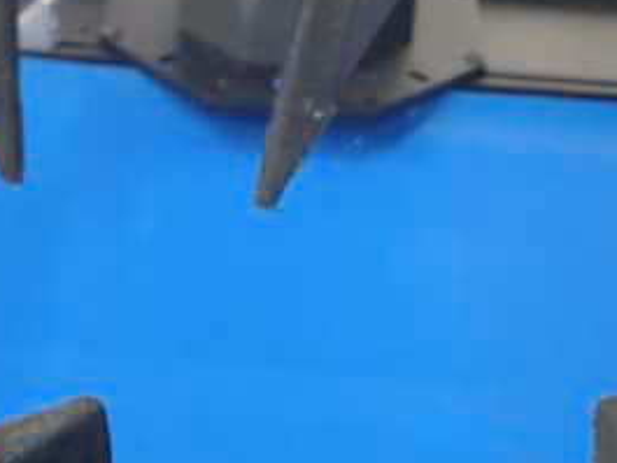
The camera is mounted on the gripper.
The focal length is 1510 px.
Query: Pick the farther one: the spot at pixel (324,140) or the spot at pixel (203,329).
Result: spot at pixel (324,140)
Query: What depth does the camera see the spot at pixel (424,289) at? Report lengths in cm. Leave out the unit.
Result: 65
Query: I'm wondering how far the spot at pixel (424,289) is from the spot at pixel (518,110). Report lengths in cm. Leave out the unit.
Result: 17
Query: The spot at pixel (518,110) and the spot at pixel (161,357): which is further from the camera?
Result: spot at pixel (518,110)
Query: How far does the spot at pixel (487,308) lie from the point of view of this shot? Report lengths in cm. Leave out the unit.
Result: 64
Query: What's the distance to the spot at pixel (271,231) from the camera position? Report lengths in cm. Leave out the unit.
Result: 68
